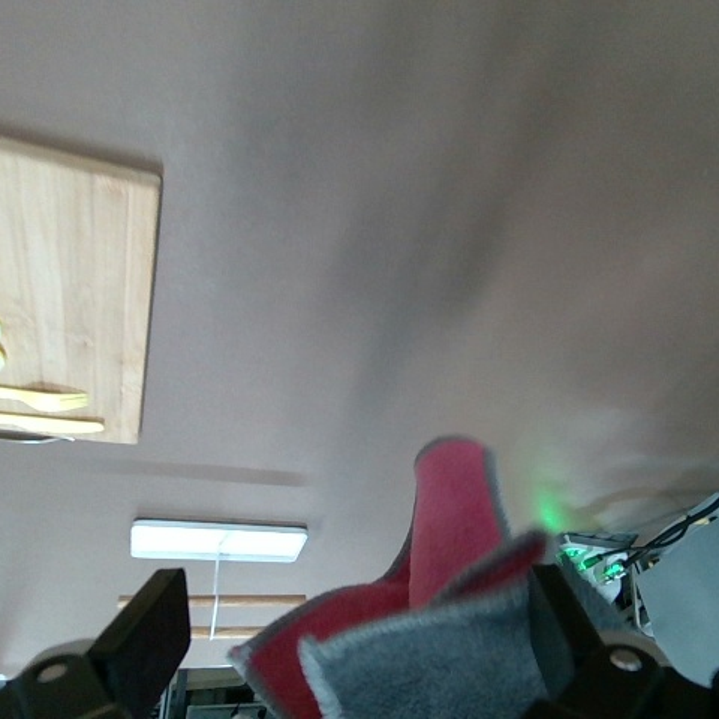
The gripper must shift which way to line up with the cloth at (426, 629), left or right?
right
